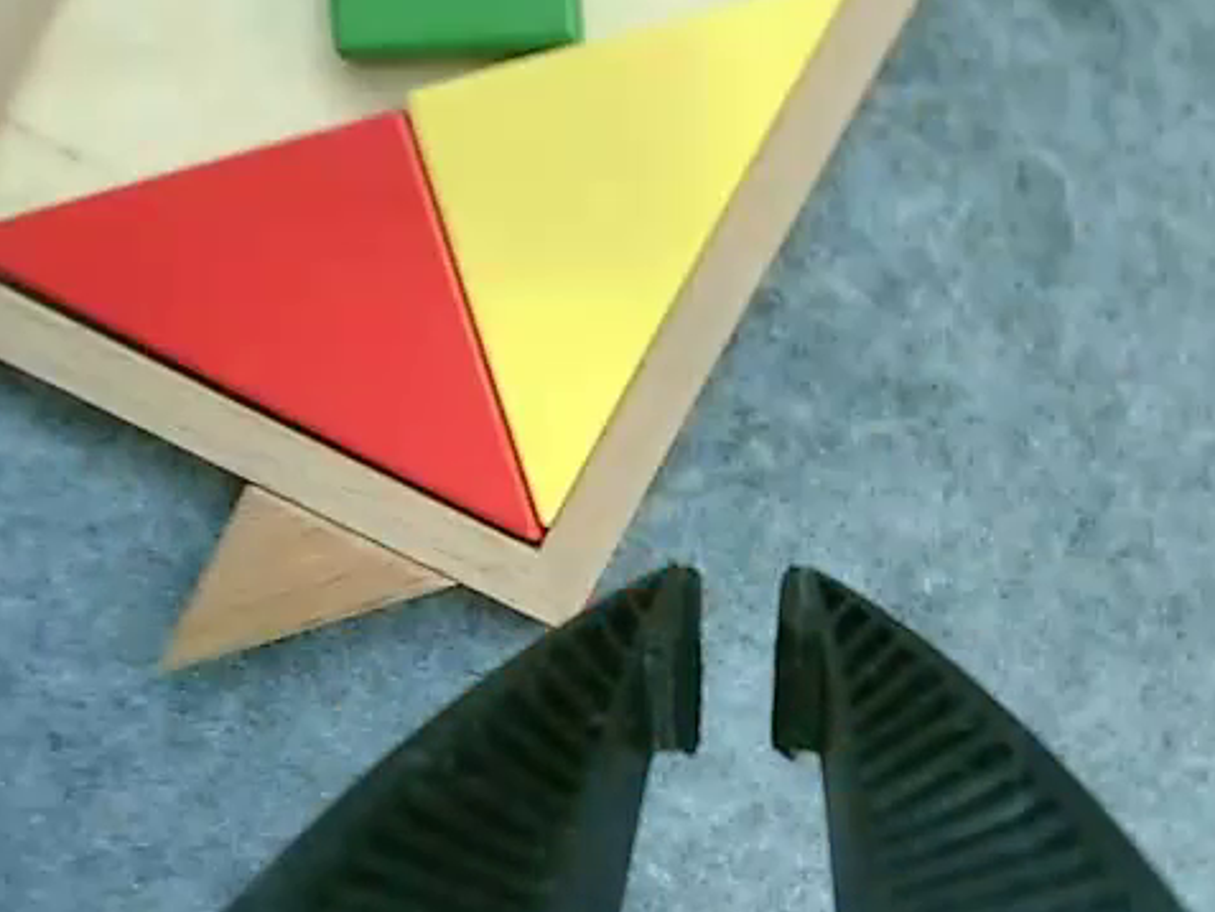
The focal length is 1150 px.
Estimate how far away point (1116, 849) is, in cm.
8.6
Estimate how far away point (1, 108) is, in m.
0.17
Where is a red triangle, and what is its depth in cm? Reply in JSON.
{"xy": [286, 271], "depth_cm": 16.8}
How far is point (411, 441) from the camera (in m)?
0.17
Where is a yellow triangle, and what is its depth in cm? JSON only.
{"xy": [587, 166], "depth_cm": 17.1}
